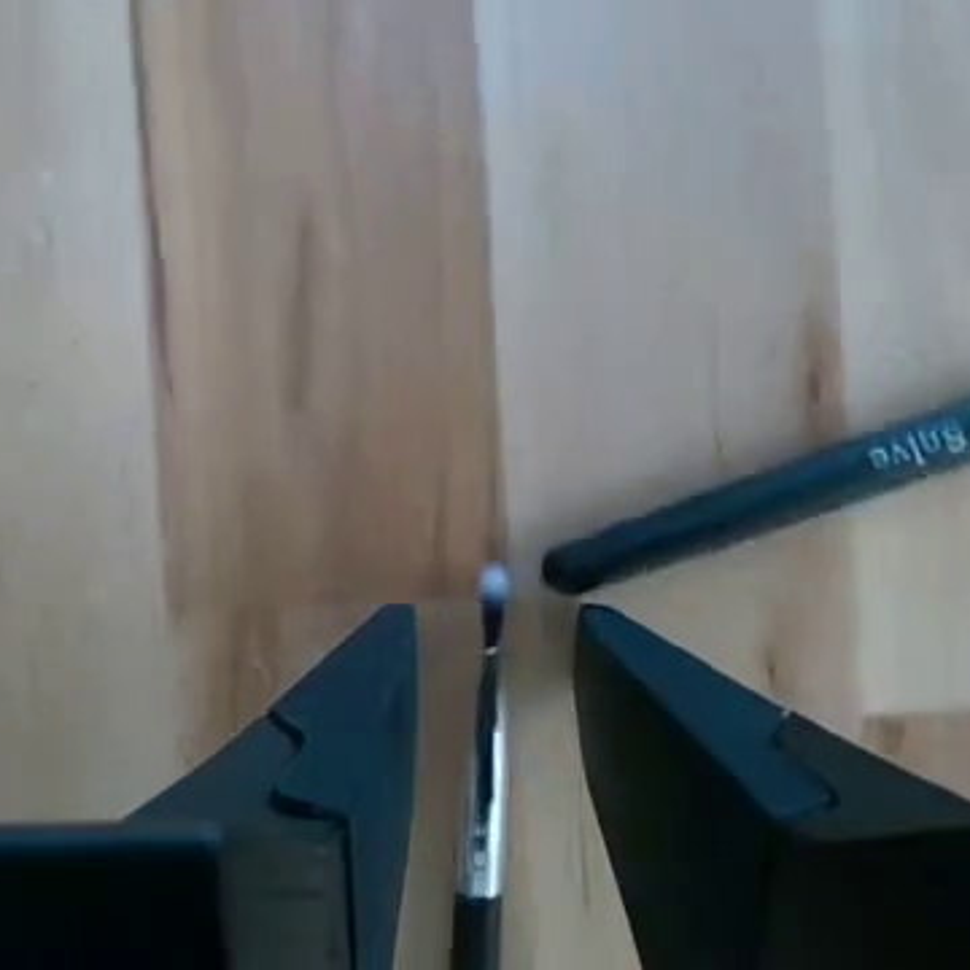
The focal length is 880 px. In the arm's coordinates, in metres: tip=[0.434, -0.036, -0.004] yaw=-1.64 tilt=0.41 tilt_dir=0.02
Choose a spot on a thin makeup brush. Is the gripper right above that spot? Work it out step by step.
Thin makeup brush: at (486, 755)
Going straight down, the gripper lands at: (512, 637)
Offset right in the picture ≈ -0.003 m
Offset up in the picture ≈ -0.014 m
Picture right, in the arm's axes = (cos(yaw), sin(yaw)) = (cos(-1.64), sin(-1.64)) = (-0.069, -0.998)
Picture up, in the arm's axes = (-sin(yaw), cos(yaw)) = (0.998, -0.069)
Move = offset right × picture right + offset up × picture up = -0.003 × (-0.069, -0.998) + (-0.014) × (0.998, -0.069) = (-0.014, 0.004) m
New position = tip + move = (0.434, -0.036) + (-0.014, 0.004) = (0.420, -0.032) m
Length of the move = √((-0.014)² + 0.004²) = 0.015 m
Lined up (within 0.02 m)? 0.015 < 0.02, so yes
